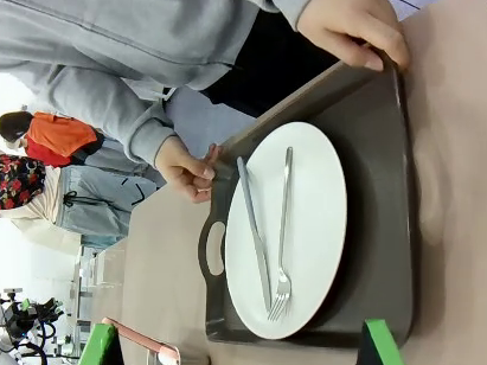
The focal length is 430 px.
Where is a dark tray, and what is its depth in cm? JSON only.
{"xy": [357, 106], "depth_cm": 44.8}
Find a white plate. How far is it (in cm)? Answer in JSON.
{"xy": [316, 205], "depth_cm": 46.0}
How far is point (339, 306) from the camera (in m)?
0.426
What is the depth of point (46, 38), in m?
0.577
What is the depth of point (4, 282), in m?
3.675
